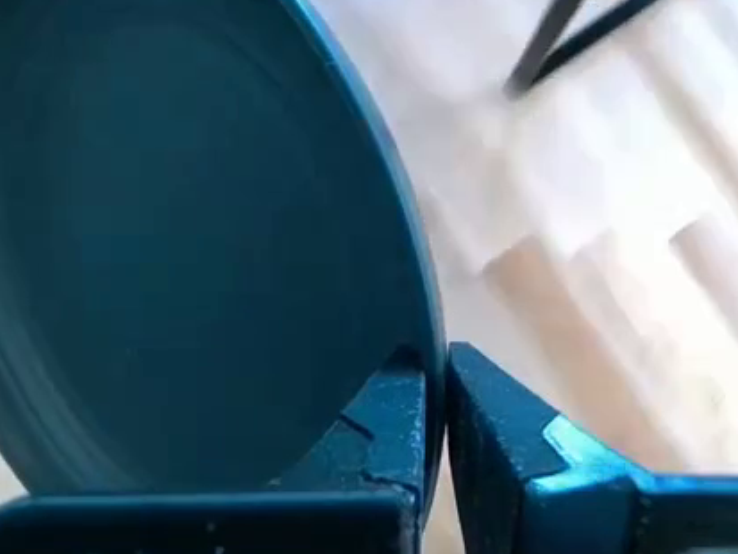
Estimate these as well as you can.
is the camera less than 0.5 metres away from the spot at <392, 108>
Yes
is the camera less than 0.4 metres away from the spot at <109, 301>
Yes
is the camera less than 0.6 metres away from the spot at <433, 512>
Yes
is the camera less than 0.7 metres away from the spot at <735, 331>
Yes
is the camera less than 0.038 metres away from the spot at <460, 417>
No
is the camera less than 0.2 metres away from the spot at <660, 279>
No
